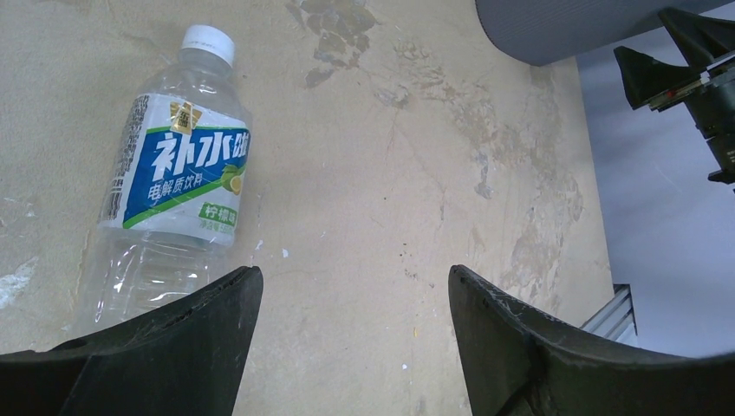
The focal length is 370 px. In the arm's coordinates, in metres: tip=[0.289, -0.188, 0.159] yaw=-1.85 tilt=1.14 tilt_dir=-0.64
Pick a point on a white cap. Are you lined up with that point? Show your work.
White cap: at (205, 38)
Spot straight below the gripper: (231, 273)
Error right in the image ~ -0.042 m
Error up in the image ~ 0.138 m
Image right, in the arm's axes = (cos(yaw), sin(yaw)) = (cos(-1.85), sin(-1.85)) = (-0.276, -0.961)
Image up, in the arm's axes = (-sin(yaw), cos(yaw)) = (0.961, -0.276)
Move = error right * image right + error up * image up = -0.042 * (-0.276, -0.961) + 0.138 * (0.961, -0.276) = (0.144, 0.002) m
Goal = tip + move = (0.289, -0.188) + (0.144, 0.002) = (0.433, -0.186) m
Length of the move = sqrt(0.144**2 + 0.002**2) = 0.144 m
Lined up (within 0.02 m)? 0.144 >= 0.02, so no
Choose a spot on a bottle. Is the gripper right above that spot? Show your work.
Bottle: at (164, 236)
Spot straight below the gripper: (231, 273)
Error right in the image ~ -0.055 m
Error up in the image ~ 0.017 m
Image right, in the arm's axes = (cos(yaw), sin(yaw)) = (cos(-1.85), sin(-1.85)) = (-0.276, -0.961)
Image up, in the arm's axes = (-sin(yaw), cos(yaw)) = (0.961, -0.276)
Move = error right * image right + error up * image up = -0.055 * (-0.276, -0.961) + 0.017 * (0.961, -0.276) = (0.032, 0.048) m
Goal = tip + move = (0.289, -0.188) + (0.032, 0.048) = (0.321, -0.140) m
Length of the move = sqrt(0.032**2 + 0.048**2) = 0.058 m
Lined up (within 0.02 m)? 0.058 >= 0.02, so no
